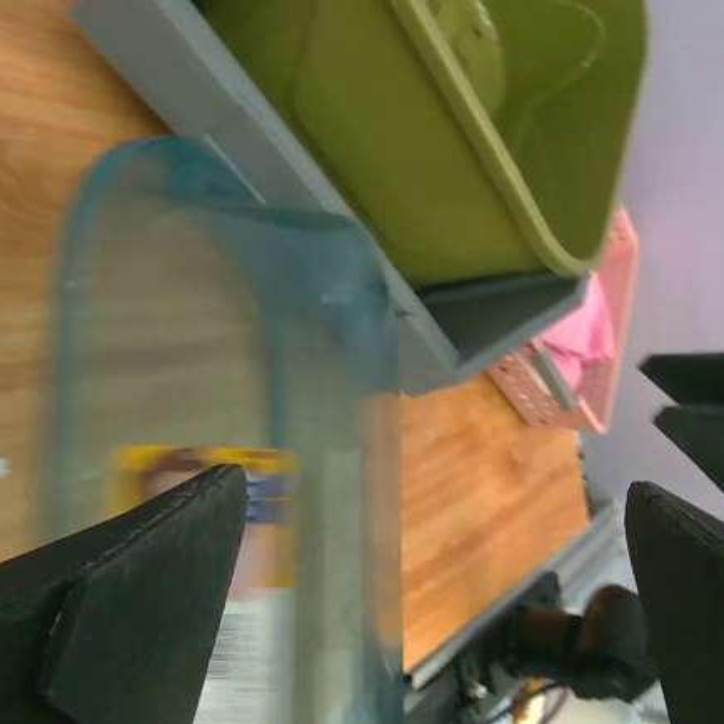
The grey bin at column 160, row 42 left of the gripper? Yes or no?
Yes

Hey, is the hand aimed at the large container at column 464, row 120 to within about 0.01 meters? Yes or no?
No

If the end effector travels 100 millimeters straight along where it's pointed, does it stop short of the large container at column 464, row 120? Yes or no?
Yes

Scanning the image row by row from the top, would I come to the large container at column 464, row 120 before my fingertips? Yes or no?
Yes.

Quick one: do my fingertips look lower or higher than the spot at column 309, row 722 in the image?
The fingertips are higher in the image.

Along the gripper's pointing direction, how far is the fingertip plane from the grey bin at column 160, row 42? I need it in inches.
Looks like 9.2 inches.

